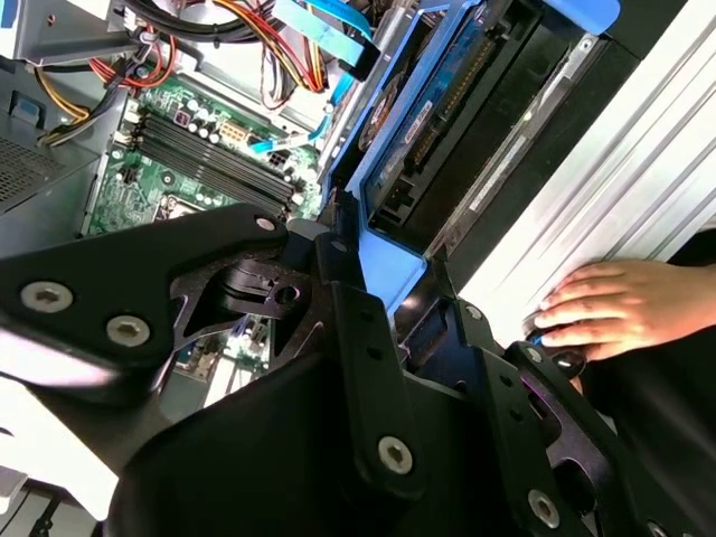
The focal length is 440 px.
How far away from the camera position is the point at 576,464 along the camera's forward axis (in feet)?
0.326

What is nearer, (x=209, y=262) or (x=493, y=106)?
(x=209, y=262)

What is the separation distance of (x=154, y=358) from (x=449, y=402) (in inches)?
2.21

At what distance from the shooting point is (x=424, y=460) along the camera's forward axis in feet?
0.219

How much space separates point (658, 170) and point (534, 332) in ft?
0.630

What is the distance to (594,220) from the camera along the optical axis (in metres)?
0.424

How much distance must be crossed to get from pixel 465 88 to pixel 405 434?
99 millimetres

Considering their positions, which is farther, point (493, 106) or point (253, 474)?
point (493, 106)

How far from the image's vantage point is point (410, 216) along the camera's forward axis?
5.60 inches

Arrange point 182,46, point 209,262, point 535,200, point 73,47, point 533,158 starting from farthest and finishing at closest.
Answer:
point 535,200
point 182,46
point 73,47
point 533,158
point 209,262

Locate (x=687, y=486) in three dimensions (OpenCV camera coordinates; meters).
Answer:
(0.406, 0.269, 0.537)

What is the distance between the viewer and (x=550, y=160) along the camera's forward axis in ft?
0.709

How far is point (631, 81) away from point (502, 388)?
38.0 centimetres

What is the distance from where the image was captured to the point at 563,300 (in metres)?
0.443

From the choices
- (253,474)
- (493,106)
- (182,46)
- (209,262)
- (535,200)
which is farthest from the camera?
(535,200)

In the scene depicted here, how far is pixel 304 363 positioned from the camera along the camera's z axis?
8.3 centimetres

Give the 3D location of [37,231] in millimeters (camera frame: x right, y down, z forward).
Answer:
(-238, -26, 327)

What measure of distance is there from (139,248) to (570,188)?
1.344 ft

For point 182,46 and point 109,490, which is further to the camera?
point 182,46

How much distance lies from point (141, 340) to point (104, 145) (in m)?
0.376

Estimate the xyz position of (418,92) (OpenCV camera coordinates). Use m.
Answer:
(0.020, -0.056, 0.141)

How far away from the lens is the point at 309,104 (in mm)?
357

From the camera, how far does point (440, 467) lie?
7.4 centimetres
